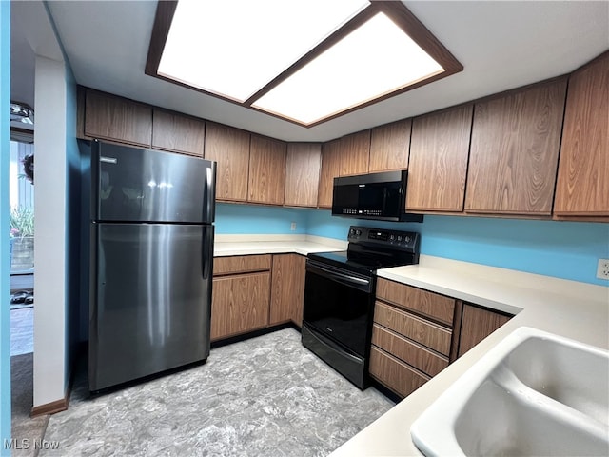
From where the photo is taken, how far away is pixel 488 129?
1619 millimetres

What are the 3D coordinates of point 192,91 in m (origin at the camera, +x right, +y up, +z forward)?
(-0.79, 0.96, 1.78)

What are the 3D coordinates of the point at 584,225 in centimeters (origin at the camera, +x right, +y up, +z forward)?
(163, 2, 146)

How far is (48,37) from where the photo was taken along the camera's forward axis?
1.24m

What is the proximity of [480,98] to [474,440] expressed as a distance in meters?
1.90

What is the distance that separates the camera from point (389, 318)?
1.79 metres

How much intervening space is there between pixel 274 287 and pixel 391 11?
7.46 feet

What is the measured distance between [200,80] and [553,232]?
2449mm

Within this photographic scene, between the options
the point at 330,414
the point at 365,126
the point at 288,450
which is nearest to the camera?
the point at 288,450

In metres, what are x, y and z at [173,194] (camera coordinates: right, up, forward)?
(-0.95, 0.24, 1.82)

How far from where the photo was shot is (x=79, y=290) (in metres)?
2.18

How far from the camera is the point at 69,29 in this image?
4.04 feet

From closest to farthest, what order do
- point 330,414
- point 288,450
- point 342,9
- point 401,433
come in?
point 401,433, point 342,9, point 288,450, point 330,414

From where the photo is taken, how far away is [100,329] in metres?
1.65

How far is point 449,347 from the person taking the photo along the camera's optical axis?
1.49 meters

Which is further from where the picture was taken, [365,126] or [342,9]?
[365,126]

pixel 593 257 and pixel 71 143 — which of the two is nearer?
pixel 593 257

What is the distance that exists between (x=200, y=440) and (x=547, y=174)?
2.45 m

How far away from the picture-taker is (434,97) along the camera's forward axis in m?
1.68

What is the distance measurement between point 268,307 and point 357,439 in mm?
2267

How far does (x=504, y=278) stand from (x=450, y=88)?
1317 millimetres

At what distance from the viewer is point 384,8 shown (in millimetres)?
981

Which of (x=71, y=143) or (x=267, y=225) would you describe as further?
(x=267, y=225)
